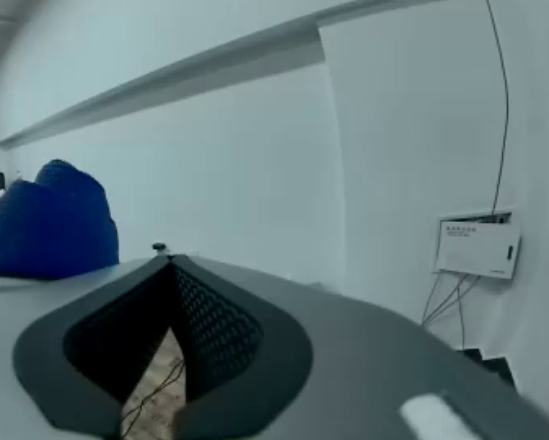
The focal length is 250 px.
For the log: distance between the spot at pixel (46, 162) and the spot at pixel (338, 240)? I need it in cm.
Close to 300.7 cm.
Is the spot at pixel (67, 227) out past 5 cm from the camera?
Yes.
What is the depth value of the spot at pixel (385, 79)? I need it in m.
Roughly 0.835 m.
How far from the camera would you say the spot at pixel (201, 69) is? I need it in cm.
Maybe 111.3 cm.
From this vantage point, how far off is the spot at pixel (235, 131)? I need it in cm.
The camera is 118.7 cm from the spot at pixel (235, 131).
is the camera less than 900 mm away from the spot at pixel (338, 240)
No.
